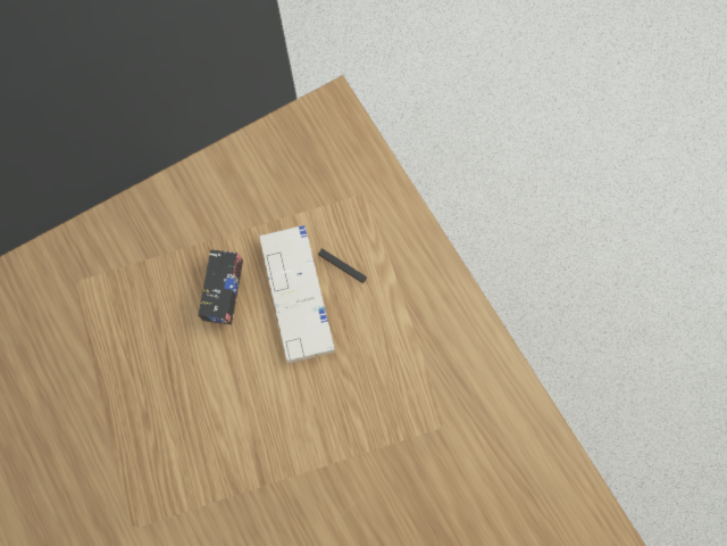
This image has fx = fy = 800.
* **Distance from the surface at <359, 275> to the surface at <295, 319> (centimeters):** 10.4
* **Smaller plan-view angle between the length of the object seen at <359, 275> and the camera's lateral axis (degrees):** 34
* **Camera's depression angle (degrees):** 75
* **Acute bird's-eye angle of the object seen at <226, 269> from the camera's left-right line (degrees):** 82
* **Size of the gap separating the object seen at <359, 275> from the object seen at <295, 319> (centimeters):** 0.8
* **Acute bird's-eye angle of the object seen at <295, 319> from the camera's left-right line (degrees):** 76
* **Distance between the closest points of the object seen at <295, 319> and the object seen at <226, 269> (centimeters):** 3.0
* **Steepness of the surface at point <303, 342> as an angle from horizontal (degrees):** 0
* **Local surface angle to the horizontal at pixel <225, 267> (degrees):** 0
